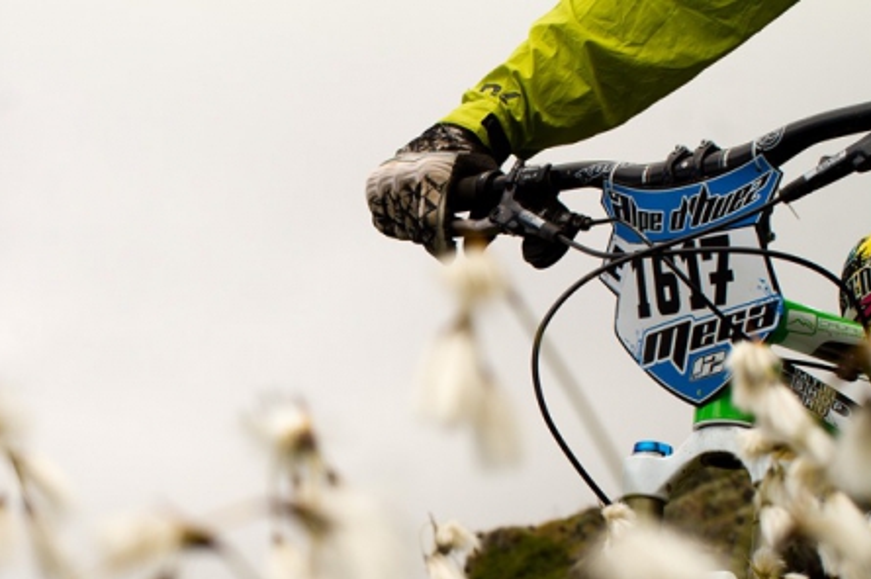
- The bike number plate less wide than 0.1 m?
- no
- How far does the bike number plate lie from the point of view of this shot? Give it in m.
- 1.67 m
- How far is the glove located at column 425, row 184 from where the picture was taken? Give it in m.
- 1.66 m
